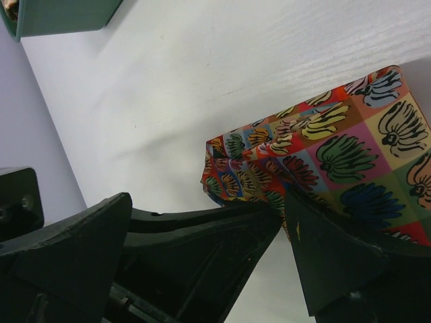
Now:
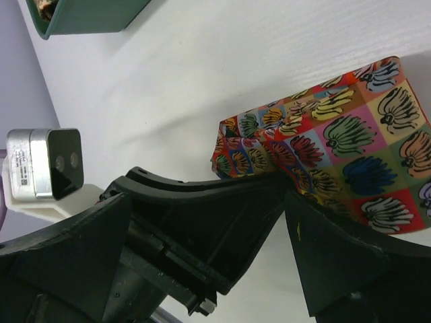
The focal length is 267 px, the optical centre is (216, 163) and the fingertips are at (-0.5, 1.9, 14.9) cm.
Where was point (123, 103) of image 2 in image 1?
[111, 111]
